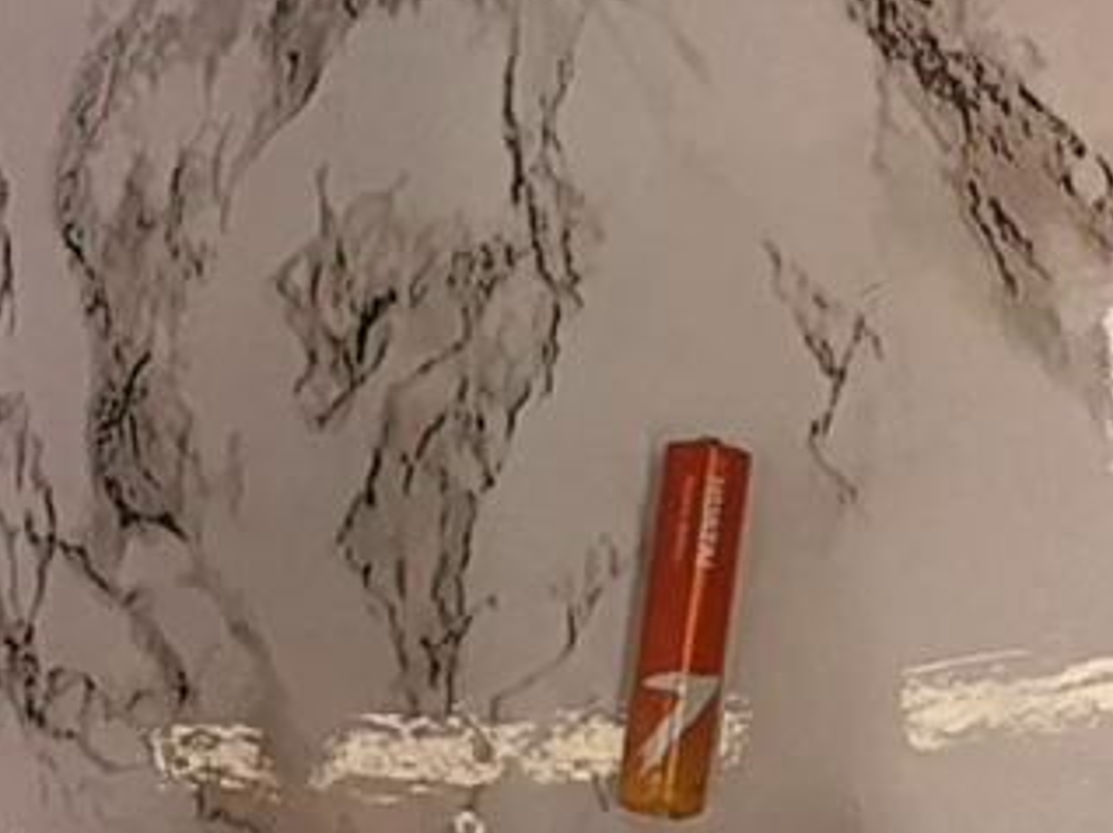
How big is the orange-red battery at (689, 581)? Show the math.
Physical span ≈ 4.3 cm
Edges: (661, 817), (707, 442)
Apparent span = √((707 - 661)² + (817 - 442)²) = 378 px
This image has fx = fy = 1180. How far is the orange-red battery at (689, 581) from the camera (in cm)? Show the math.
Distance from the camera = focal length · physical span / apparent span = 1180 · 4.3 / 378 = 13.4 cm
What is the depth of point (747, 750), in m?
0.133
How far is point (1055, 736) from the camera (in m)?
0.129
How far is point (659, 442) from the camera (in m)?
0.144
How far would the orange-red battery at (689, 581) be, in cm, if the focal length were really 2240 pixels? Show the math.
Distance from the camera = focal length · physical span / apparent span = 2240 · 4.3 / 378 = 25.5 cm
